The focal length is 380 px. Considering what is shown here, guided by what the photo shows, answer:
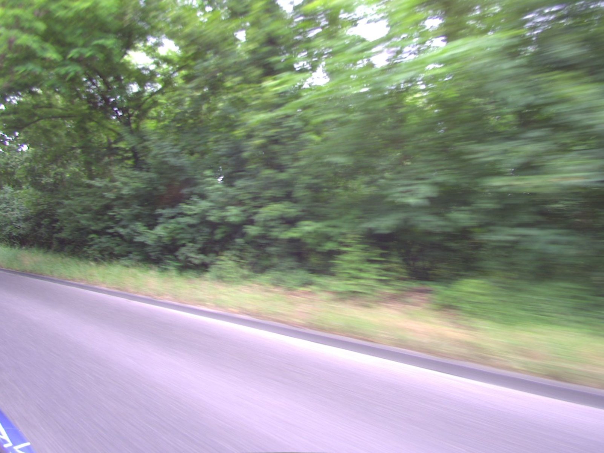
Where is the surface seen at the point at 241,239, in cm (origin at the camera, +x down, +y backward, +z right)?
(31, -964, -156)

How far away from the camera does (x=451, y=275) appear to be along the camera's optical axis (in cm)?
826

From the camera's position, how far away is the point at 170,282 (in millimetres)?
9610

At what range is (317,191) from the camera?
9883mm

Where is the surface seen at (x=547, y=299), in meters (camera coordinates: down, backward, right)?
(0.94, -5.05, 3.21)

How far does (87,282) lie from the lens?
10.4 m

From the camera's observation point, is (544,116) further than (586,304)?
Yes

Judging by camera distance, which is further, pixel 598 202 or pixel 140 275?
pixel 140 275

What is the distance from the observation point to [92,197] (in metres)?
12.6

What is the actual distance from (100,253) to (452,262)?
1137 centimetres

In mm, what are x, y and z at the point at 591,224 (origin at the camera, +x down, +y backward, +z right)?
(-35, -6851, 5138)

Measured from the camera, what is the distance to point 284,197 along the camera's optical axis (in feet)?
29.3

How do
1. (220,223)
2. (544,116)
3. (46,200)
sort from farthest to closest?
(46,200) > (220,223) > (544,116)

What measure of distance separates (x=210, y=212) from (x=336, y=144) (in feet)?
14.6

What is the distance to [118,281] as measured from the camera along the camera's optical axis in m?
9.36

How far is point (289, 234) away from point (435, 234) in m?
3.21

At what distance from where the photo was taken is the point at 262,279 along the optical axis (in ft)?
28.8

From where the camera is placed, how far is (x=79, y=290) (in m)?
10.1

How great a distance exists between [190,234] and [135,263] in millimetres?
2289

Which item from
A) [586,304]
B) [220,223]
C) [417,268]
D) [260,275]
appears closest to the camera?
[586,304]

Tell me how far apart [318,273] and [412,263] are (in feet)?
6.90

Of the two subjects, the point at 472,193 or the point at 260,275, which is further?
the point at 260,275

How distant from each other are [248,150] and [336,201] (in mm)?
2656
